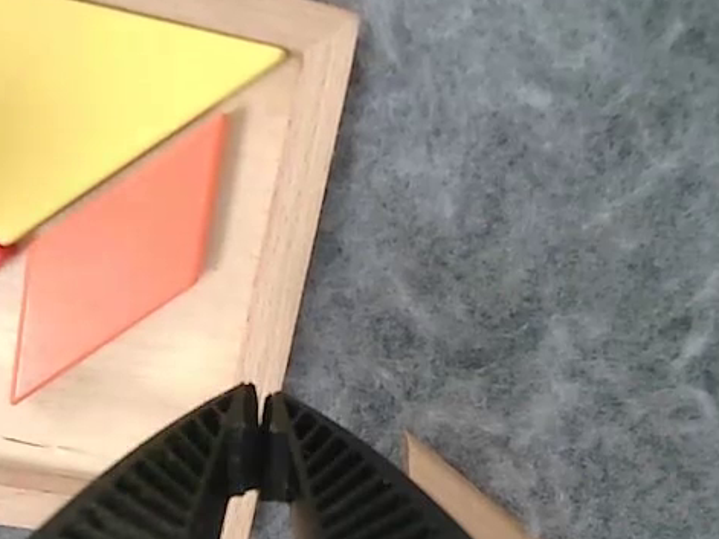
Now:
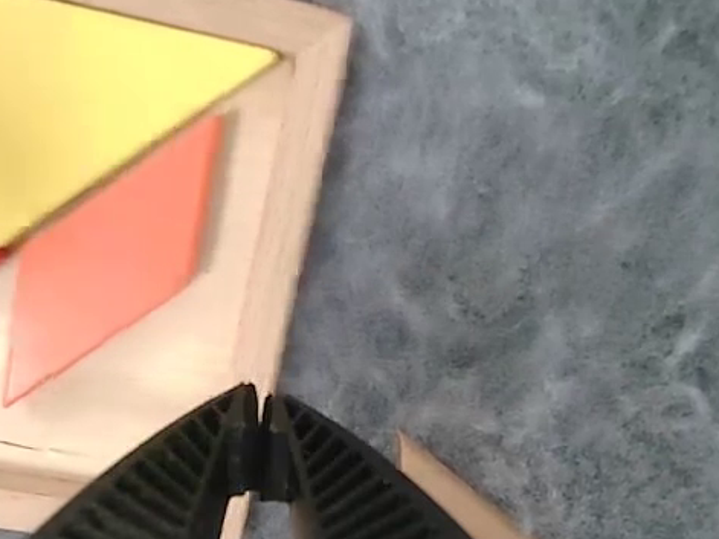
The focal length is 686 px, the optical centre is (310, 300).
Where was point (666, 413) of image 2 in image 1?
[673, 415]
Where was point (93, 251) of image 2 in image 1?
[100, 247]
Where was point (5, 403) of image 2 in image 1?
[12, 400]
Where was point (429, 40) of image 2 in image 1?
[436, 37]
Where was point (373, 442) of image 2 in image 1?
[380, 443]
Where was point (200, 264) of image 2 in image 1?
[208, 262]
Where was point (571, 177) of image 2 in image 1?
[579, 176]
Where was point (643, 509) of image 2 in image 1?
[650, 512]
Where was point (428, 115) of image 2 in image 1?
[435, 113]
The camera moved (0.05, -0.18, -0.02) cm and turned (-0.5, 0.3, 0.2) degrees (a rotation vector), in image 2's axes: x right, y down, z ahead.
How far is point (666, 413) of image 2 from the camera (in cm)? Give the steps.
Same point in image 1: (673, 415)
Lens distortion: small
Without the rotation = (673, 415) rotated by (0.5, -0.3, -0.2) degrees = (668, 407)
Shift in y = 407 − 413 = -6 px, too small to triangulate
Depth ≈ 16.9 cm
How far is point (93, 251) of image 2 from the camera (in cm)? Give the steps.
Same point in image 1: (100, 247)
Lens distortion: small
Without the rotation = (100, 247) rotated by (0.5, -0.3, -0.2) degrees = (96, 242)
Shift in y = 242 − 251 = -9 px, too small to triangulate
Depth ≈ 14.8 cm
